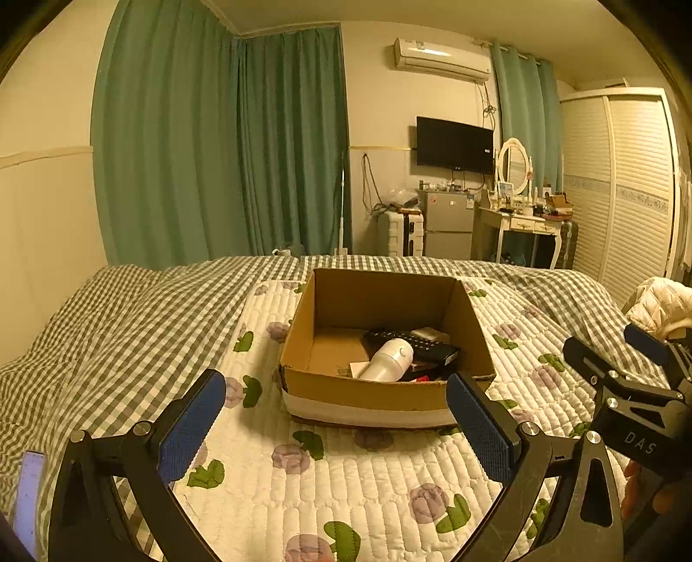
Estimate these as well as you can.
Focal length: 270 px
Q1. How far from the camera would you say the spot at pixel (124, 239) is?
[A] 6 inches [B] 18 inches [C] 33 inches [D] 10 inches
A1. C

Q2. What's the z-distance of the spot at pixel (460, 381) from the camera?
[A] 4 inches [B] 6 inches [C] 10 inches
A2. A

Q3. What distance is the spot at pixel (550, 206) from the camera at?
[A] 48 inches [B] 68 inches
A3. B

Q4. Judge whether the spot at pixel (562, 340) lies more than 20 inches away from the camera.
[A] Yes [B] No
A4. B

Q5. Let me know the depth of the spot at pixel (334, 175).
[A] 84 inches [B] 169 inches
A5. A

